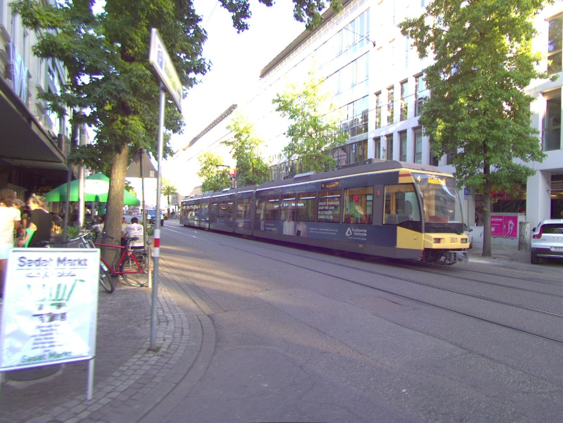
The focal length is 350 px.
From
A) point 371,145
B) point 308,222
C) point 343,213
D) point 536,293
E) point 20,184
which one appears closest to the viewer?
point 536,293

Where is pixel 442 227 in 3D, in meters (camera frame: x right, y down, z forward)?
(4.66, 0.45, 9.89)

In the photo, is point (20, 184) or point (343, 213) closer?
point (343, 213)

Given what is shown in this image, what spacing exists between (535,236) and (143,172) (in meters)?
13.6

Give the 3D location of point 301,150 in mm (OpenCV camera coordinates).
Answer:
(1627, -4706, 28022)

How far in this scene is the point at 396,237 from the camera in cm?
1054

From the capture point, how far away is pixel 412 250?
33.1ft

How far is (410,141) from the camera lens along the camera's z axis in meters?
23.9

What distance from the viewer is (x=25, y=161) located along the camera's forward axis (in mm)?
16404

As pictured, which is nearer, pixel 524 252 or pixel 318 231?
pixel 318 231

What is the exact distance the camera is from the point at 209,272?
8.94 m

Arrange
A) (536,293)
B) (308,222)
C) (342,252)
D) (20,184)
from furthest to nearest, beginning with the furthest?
1. (20,184)
2. (308,222)
3. (342,252)
4. (536,293)

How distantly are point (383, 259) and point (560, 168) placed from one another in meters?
12.9

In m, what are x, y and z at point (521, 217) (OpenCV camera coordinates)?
(12.00, 0.28, 17.06)

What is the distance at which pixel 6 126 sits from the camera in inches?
372

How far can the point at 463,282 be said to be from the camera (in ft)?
26.7

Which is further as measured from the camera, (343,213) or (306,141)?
(306,141)

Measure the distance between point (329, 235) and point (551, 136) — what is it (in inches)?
568

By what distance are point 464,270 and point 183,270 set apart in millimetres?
7831

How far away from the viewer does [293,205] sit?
1635 centimetres

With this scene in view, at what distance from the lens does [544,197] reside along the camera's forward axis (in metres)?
16.9

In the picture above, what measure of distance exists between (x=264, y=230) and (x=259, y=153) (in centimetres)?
2405

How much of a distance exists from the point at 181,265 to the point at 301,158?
711 inches
